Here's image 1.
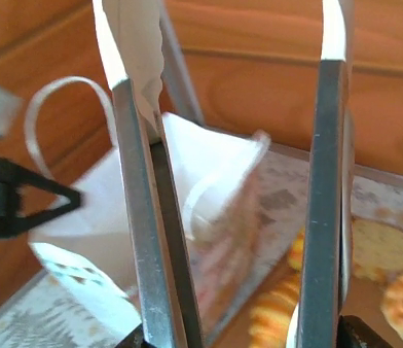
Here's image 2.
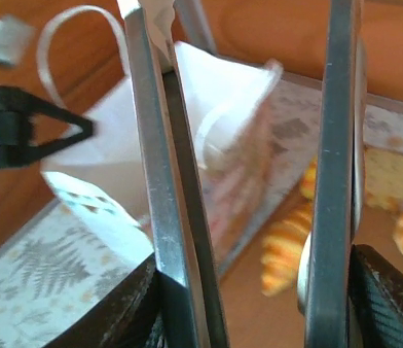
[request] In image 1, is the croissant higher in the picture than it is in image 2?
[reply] No
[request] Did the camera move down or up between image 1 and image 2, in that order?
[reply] Down
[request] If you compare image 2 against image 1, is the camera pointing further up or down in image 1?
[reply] Up
